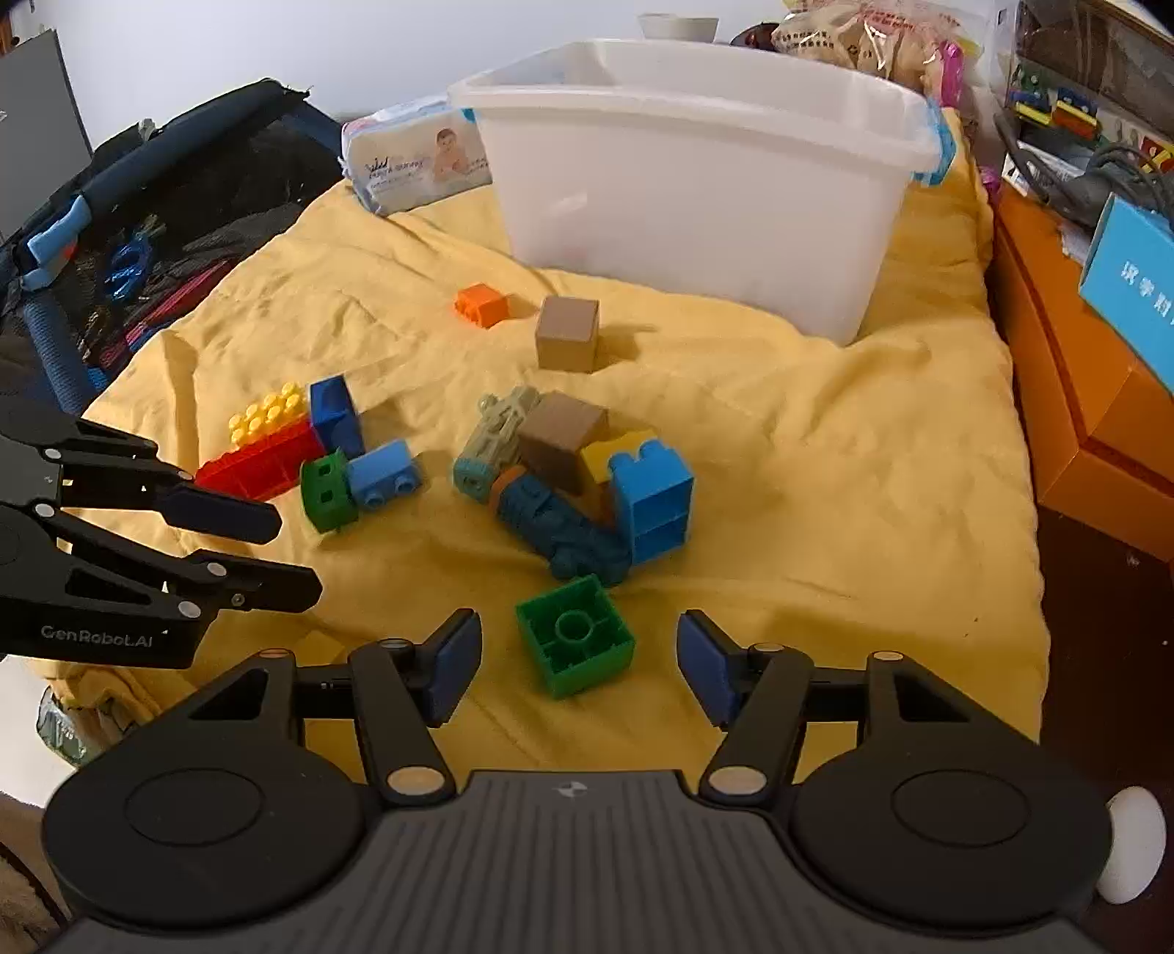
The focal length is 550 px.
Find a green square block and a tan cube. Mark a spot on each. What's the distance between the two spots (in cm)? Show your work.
Green square block: at (574, 635), depth ≈ 18.3 cm
Tan cube: at (567, 332), depth ≈ 26.1 cm
Gap in the image plane ≈ 12.8 cm
Depth gap = 26.1 − 18.3 = 7.8 cm
Distance = √(gap in the image plane² + depth gap²) = √(12.8² + 7.8²) = 15.0 cm
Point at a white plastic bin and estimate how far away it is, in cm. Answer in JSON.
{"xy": [705, 184], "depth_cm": 23.9}
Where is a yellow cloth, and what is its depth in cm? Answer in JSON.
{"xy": [844, 470], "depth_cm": 22.5}
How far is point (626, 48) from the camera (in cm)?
31.1
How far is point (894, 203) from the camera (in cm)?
20.0
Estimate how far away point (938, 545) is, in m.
0.198
